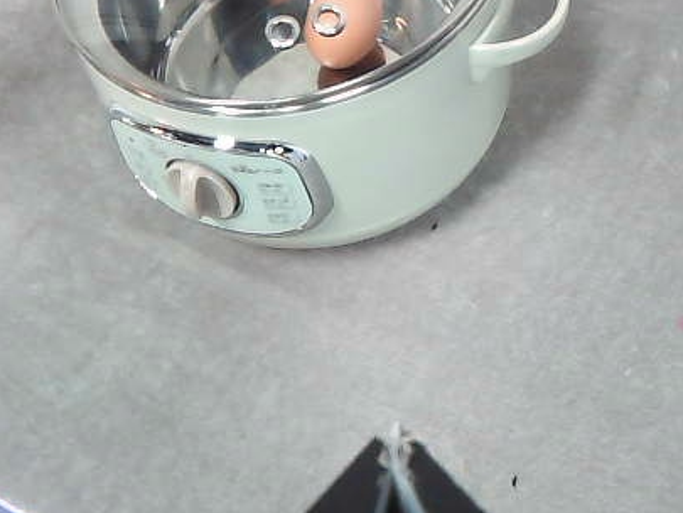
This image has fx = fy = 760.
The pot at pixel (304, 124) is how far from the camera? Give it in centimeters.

Close to 36.4cm.

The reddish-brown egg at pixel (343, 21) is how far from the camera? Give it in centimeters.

Close to 42.2cm.

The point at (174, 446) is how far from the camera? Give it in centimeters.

Close to 42.2cm.

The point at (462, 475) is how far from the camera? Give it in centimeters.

Close to 38.8cm.

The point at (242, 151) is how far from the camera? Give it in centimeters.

Close to 37.4cm.

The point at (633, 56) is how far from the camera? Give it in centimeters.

Close to 51.3cm.

